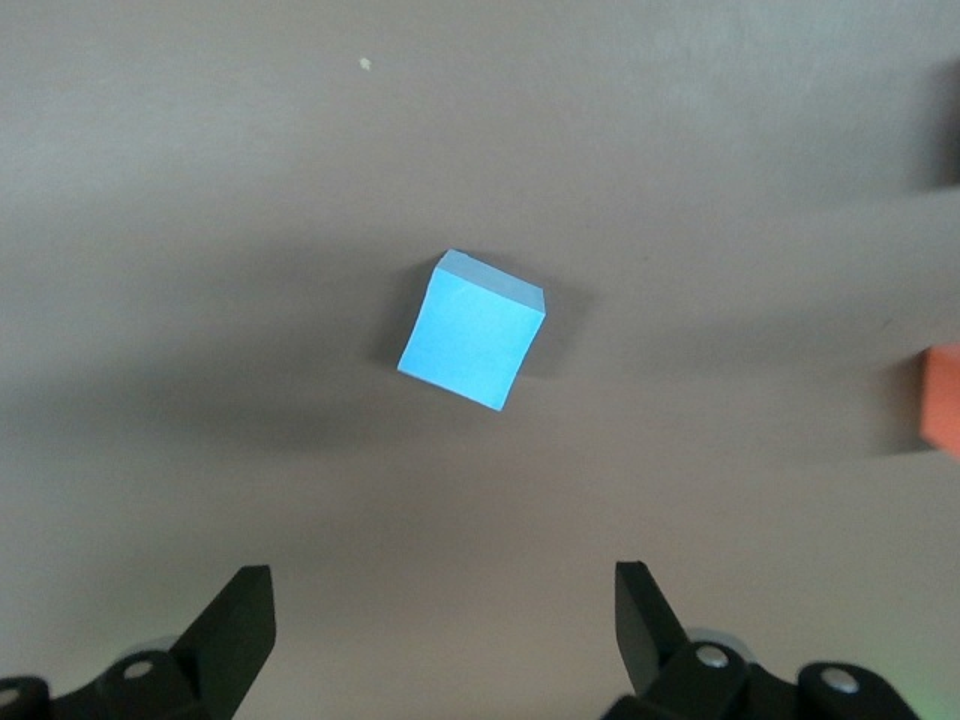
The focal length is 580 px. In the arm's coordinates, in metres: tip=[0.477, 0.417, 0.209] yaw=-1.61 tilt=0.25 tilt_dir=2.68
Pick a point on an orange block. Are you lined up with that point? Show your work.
Orange block: at (938, 401)
Going straight down, the gripper lands at: (486, 390)
Offset right in the image ≈ 0.261 m
Offset up in the image ≈ -0.027 m
Image right, in the arm's axes = (cos(yaw), sin(yaw)) = (cos(-1.61), sin(-1.61)) = (-0.039, -0.999)
Image up, in the arm's axes = (-sin(yaw), cos(yaw)) = (0.999, -0.039)
Move = offset right × image right + offset up × image up = 0.261 × (-0.039, -0.999) + (-0.027) × (0.999, -0.039) = (-0.037, -0.260) m
Goal = tip + move = (0.477, 0.417) + (-0.037, -0.260) = (0.440, 0.157) m
Length of the move = √((-0.037)² + (-0.260)²) = 0.263 m
Lined up (within 0.02 m)? 0.263 ≥ 0.02, so no
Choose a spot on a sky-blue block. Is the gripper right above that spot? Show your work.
Sky-blue block: at (482, 315)
Going straight down, the gripper lands at: (486, 390)
Offset right in the image ≈ -0.001 m
Offset up in the image ≈ 0.038 m
Image right, in the arm's axes = (cos(yaw), sin(yaw)) = (cos(-1.61), sin(-1.61)) = (-0.039, -0.999)
Image up, in the arm's axes = (-sin(yaw), cos(yaw)) = (0.999, -0.039)
Move = offset right × image right + offset up × image up = -0.001 × (-0.039, -0.999) + 0.038 × (0.999, -0.039) = (0.038, 0.000) m
Goal = tip + move = (0.477, 0.417) + (0.038, 0.000) = (0.515, 0.417) m
Length of the move = √(0.038² + 0.000²) = 0.038 m
Lined up (within 0.02 m)? 0.038 ≥ 0.02, so no
